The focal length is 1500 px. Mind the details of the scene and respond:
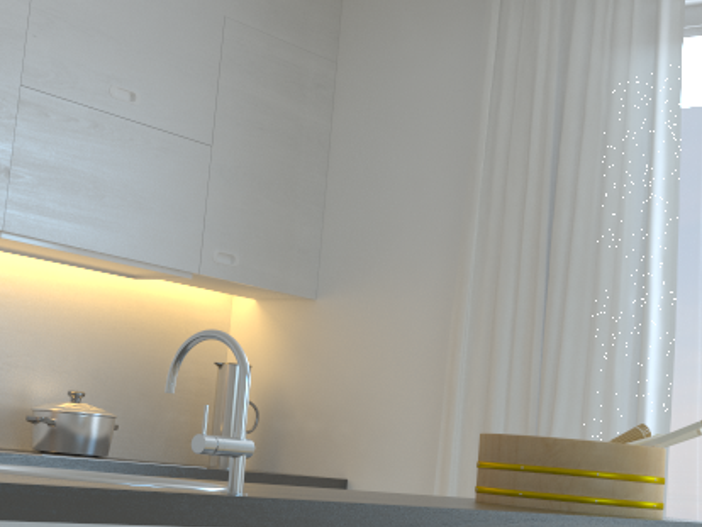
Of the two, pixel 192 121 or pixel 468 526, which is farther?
pixel 192 121

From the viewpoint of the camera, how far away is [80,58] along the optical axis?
4.35 m

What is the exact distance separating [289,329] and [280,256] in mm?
324

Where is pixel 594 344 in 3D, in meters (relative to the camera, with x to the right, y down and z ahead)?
(0.71, 0.24, 4.43)

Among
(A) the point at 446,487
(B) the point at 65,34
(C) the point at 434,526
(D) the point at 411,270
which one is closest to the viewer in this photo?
(C) the point at 434,526

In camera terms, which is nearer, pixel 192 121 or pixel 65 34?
pixel 65 34

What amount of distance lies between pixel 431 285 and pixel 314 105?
0.79m

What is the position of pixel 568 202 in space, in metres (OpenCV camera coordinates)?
(0.66, -0.19, 4.57)

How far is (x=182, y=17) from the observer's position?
4692 mm

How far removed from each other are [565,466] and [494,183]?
1.96 meters

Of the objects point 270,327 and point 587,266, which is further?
point 270,327

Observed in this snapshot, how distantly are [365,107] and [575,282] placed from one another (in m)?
1.12

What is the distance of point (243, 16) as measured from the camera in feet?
16.2

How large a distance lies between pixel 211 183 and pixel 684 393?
1596 millimetres

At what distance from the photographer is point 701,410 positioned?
440 centimetres

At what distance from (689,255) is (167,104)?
165cm

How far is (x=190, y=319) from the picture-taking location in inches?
208

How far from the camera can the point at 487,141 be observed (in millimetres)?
4819

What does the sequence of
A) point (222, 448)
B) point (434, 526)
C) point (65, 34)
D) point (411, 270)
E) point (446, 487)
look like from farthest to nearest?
point (411, 270) > point (446, 487) > point (65, 34) > point (434, 526) > point (222, 448)

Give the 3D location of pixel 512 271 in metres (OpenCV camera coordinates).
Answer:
(0.50, 0.03, 4.67)

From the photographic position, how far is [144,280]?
200 inches

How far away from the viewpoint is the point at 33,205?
4.20m

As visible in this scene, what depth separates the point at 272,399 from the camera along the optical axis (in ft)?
17.3
